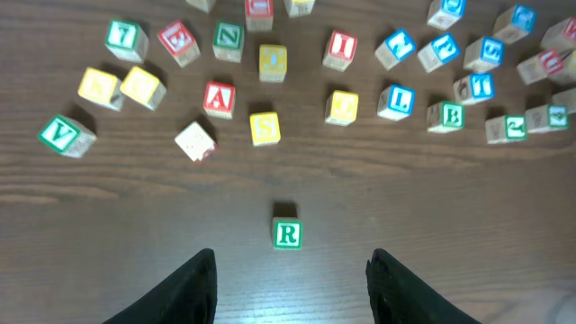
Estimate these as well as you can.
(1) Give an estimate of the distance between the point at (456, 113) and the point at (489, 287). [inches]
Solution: 9 in
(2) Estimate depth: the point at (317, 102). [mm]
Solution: 357 mm
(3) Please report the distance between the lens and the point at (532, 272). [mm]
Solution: 380 mm
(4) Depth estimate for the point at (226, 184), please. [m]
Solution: 0.34 m
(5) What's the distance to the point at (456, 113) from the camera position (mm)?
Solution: 348 mm
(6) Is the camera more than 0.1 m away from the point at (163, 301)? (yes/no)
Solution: No
